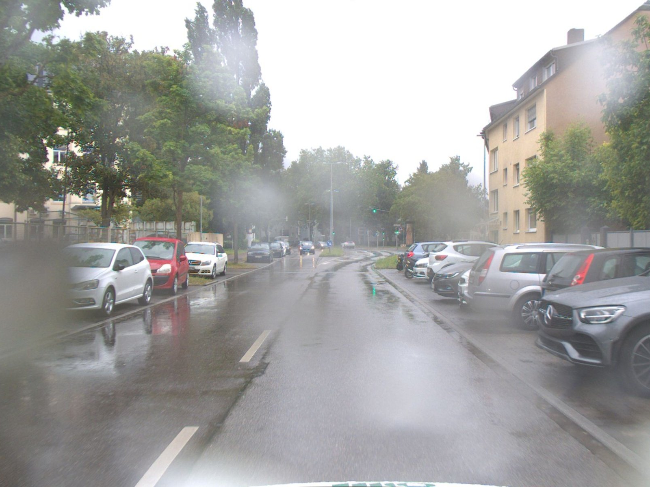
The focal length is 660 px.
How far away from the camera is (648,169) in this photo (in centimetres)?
2115

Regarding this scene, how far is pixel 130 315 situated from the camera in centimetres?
1434

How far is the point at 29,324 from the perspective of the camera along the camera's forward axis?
36.4 ft

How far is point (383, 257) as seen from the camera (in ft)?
128

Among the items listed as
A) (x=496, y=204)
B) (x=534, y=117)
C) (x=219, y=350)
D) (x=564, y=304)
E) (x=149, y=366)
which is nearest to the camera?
(x=564, y=304)

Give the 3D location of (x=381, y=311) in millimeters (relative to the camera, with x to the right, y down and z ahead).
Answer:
(1251, 1424, 14380)

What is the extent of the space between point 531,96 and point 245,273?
17.6m

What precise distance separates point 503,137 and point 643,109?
64.8ft

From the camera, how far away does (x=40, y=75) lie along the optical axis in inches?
495

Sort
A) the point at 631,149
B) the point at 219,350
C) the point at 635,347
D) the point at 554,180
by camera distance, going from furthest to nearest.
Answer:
1. the point at 554,180
2. the point at 631,149
3. the point at 219,350
4. the point at 635,347

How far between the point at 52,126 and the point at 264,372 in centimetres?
943

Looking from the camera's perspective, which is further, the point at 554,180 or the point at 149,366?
the point at 554,180

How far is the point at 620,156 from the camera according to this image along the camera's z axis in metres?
23.1

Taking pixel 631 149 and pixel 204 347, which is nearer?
pixel 204 347

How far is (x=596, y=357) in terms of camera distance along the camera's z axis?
6634 mm

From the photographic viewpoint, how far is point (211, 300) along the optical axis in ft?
88.8

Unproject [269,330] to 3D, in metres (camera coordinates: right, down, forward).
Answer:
(-0.96, 1.44, 11.40)

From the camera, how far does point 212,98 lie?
25.0 metres

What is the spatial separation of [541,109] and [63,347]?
27446 mm

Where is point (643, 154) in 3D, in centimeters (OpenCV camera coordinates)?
(1054, -280, 2133)

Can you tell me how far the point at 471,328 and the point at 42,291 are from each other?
8.27 metres

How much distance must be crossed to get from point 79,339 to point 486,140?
3724 cm

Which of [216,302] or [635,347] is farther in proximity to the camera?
[216,302]
